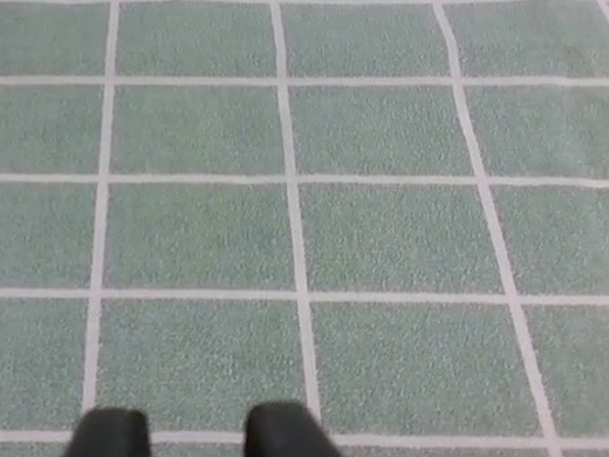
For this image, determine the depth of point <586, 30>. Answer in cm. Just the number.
36.9
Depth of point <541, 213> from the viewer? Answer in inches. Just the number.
12.3
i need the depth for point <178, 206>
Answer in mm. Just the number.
306
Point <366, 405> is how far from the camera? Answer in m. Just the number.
0.268
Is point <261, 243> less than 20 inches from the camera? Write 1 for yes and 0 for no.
1
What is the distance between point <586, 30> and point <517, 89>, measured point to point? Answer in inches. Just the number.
1.4
